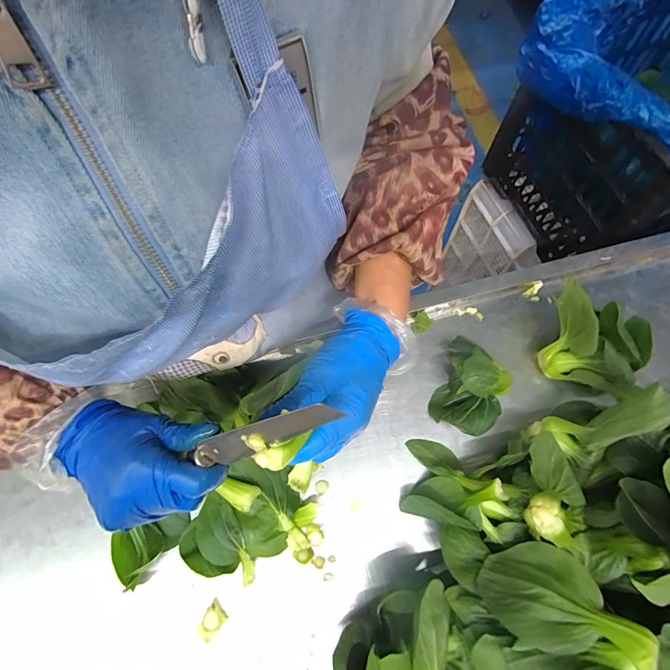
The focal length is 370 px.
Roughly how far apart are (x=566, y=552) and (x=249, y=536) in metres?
0.269

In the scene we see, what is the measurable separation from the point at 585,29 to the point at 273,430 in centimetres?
68.5

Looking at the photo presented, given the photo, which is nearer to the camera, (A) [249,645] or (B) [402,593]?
(B) [402,593]

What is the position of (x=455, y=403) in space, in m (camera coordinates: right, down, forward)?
(0.128, 0.073, 0.391)

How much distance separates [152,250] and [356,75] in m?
0.136

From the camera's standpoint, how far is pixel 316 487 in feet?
1.259

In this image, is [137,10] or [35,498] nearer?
[137,10]

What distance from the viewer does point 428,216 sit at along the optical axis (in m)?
0.277

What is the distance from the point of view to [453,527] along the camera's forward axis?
33.7cm

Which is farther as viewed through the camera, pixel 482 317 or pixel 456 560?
pixel 482 317

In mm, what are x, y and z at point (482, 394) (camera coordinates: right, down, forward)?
(152, 62, 378)

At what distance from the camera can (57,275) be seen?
17.6 cm

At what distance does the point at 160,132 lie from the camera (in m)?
0.152

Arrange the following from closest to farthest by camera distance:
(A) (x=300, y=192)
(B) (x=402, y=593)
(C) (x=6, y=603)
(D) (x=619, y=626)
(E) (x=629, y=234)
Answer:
(A) (x=300, y=192) → (D) (x=619, y=626) → (B) (x=402, y=593) → (C) (x=6, y=603) → (E) (x=629, y=234)

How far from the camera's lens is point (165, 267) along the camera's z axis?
18.8 cm

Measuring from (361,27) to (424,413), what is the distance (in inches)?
13.44

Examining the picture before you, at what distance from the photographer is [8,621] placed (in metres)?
0.348

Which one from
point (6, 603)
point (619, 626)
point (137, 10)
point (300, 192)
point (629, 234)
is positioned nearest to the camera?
point (137, 10)

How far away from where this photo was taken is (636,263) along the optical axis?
1.501ft

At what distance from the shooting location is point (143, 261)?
0.600 ft

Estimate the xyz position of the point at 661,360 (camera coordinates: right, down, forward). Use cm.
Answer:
(36.4, 2.9, 40.9)

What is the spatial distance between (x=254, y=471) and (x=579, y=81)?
2.075ft

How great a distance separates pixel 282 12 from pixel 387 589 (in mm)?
426
